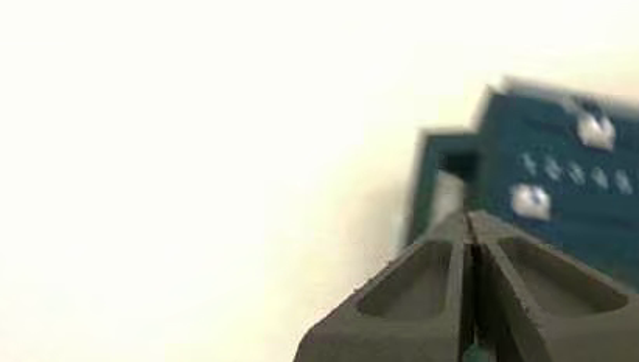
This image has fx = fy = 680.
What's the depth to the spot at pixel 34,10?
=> 0.553m
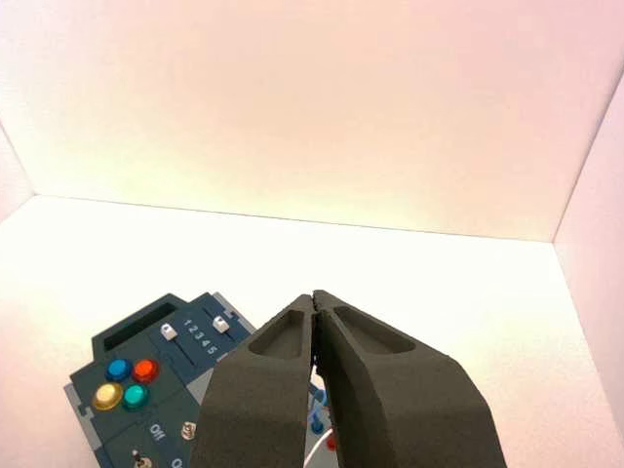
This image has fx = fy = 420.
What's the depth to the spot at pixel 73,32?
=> 0.690m
